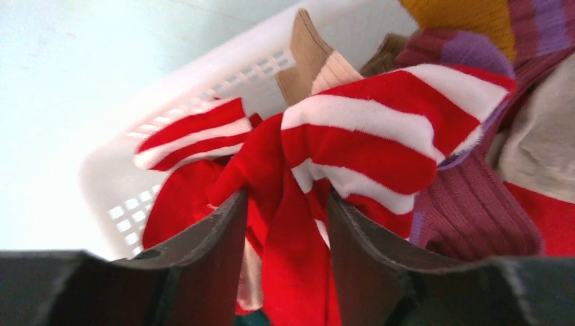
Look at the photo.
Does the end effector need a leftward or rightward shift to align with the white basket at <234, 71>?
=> left
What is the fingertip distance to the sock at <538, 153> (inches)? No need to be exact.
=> 5 in
